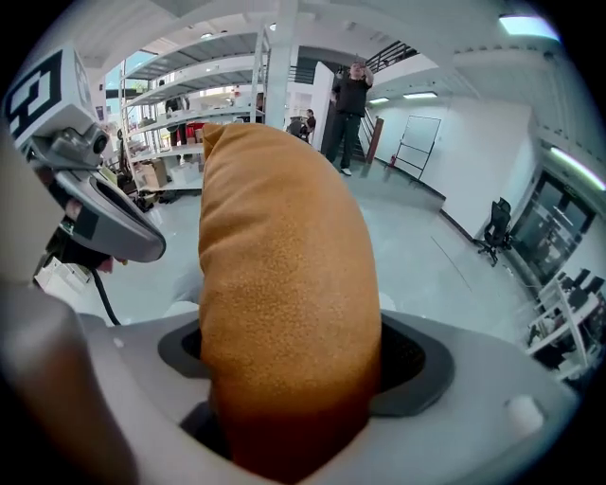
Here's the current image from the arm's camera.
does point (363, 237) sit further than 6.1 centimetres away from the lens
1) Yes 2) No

1

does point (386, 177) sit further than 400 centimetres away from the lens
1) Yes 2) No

2

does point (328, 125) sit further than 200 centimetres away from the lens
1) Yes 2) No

1

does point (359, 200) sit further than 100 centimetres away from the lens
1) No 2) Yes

2

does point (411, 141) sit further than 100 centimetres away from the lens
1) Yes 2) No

1

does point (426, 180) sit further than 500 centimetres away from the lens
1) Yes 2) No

2

